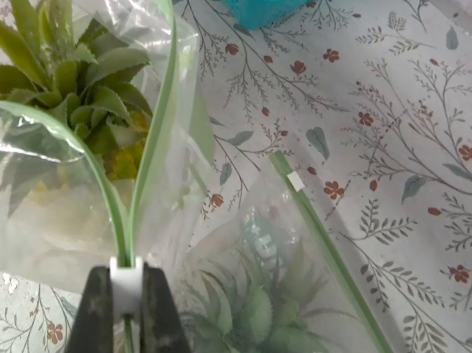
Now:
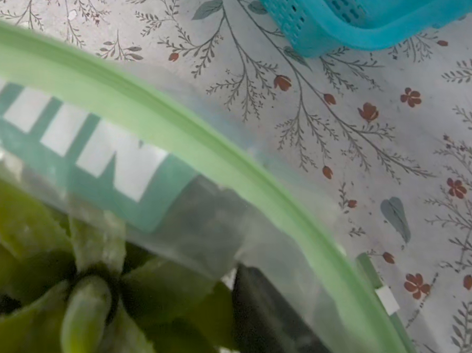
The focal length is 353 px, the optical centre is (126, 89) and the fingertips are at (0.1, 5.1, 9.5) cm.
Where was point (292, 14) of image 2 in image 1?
out of view
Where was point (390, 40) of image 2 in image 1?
out of view
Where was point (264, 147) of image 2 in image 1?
[216, 96]
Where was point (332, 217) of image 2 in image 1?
[268, 143]
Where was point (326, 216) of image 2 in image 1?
[263, 143]
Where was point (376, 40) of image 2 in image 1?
out of view
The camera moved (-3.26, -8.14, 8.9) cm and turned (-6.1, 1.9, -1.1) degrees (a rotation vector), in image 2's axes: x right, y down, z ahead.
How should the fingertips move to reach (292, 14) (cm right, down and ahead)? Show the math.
In image 1: out of view, so can't triangulate
Depth ≈ 29.3 cm
Right of the camera ≈ 13.8 cm
Down from the camera ≈ -5.8 cm
From the fingertips = (right, down, depth) - fingertips = (13.8, -5.8, 29.3) - (0.1, 5.1, 9.5) = (13.7, -10.9, 19.8) cm
Between the fingers? no
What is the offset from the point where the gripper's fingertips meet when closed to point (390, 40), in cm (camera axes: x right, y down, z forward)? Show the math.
In image 1: out of view, so can't triangulate
Depth ≈ 22.3 cm
Right of the camera ≈ 16.7 cm
Down from the camera ≈ -2.9 cm
From the fingertips = (right, down, depth) - fingertips = (16.7, -2.9, 22.3) - (0.1, 5.1, 9.5) = (16.6, -8.0, 12.8) cm
Between the fingers? no
